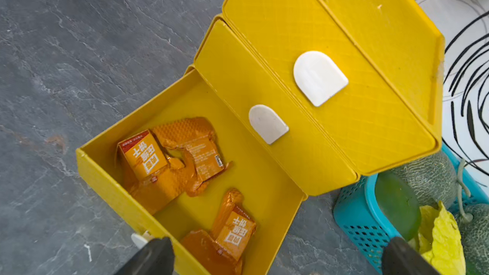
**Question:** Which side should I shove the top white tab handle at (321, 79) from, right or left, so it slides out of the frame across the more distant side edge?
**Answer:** right

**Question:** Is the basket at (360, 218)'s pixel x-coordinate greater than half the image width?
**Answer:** yes

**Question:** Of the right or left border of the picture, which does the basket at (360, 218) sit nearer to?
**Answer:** right

